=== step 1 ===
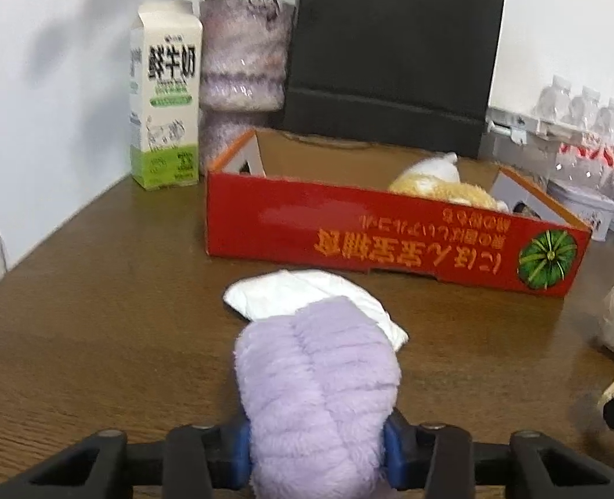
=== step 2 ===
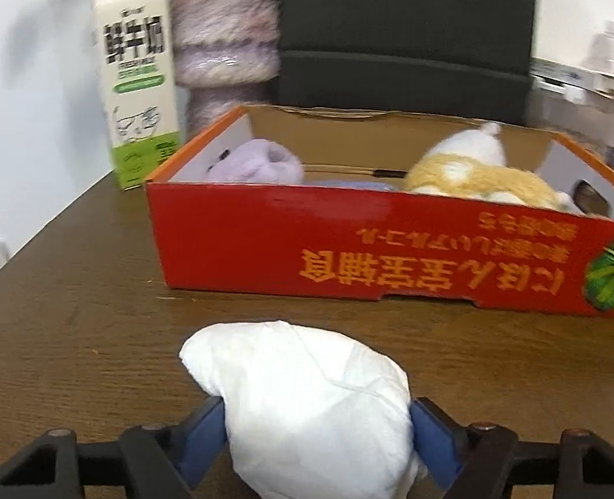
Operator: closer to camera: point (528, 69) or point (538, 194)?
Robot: point (538, 194)
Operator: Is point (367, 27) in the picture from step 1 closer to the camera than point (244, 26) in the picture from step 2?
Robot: nope
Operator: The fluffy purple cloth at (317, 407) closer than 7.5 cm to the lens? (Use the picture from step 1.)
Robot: nope
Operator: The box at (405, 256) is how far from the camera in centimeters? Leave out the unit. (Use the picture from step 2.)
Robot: 22.9
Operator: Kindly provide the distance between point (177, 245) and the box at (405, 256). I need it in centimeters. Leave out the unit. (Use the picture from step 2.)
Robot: 12.7
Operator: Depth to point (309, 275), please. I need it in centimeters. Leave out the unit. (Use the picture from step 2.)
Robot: 24.2
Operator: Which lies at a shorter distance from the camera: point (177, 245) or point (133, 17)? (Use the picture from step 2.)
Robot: point (177, 245)
